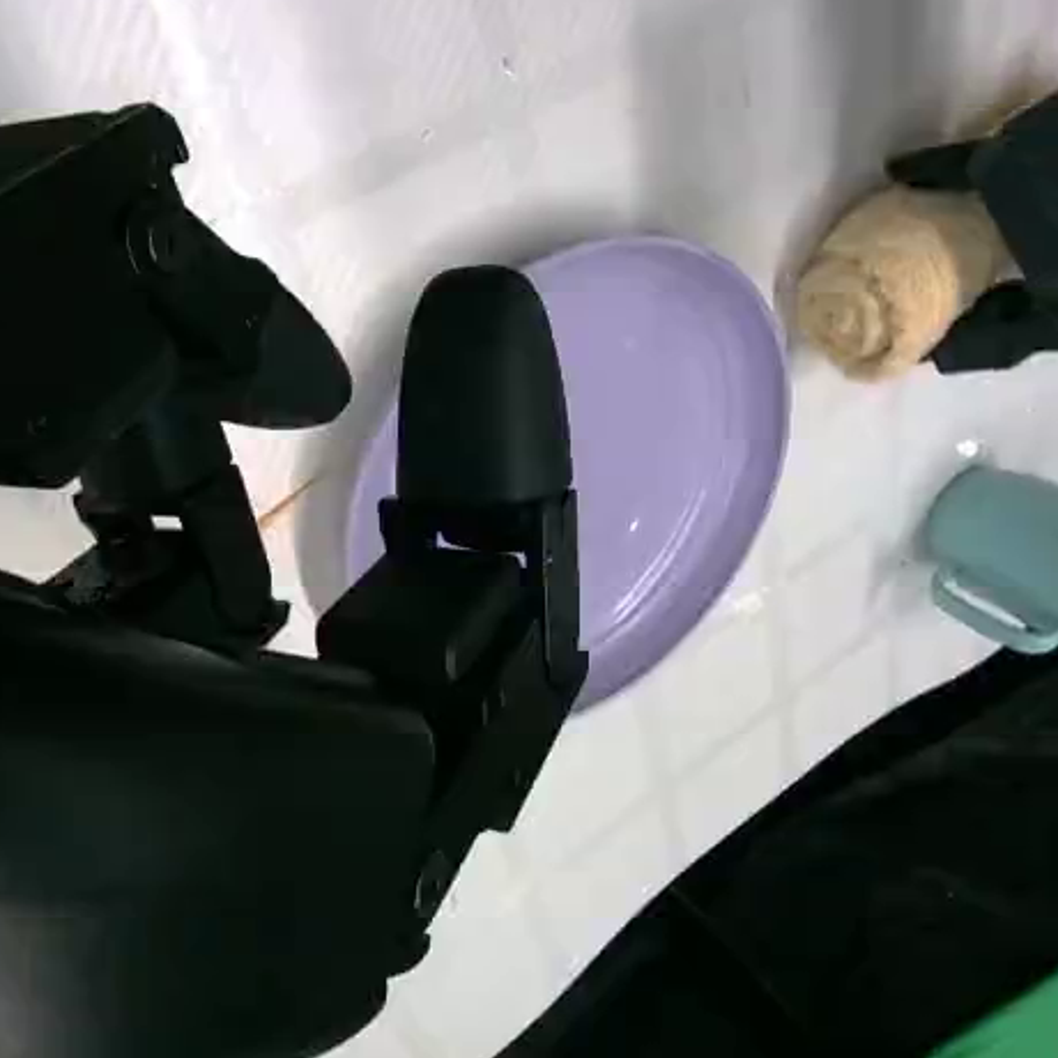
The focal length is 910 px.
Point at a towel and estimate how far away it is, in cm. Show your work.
Pixel: (875, 281)
Opposite edges: (840, 219), (949, 328)
Size in pixels = √((949 - 840)² + (328 - 219)²) = 154 px
Physical size ≈ 5.5 cm
Distance from the camera = focal length × physical size / size in pixels = 910 × 5.5 / 154 = 32.5 cm
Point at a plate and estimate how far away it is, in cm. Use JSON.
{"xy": [672, 442], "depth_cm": 34.3}
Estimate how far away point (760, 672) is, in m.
0.433
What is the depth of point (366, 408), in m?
0.279
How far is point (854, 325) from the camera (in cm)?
31.8
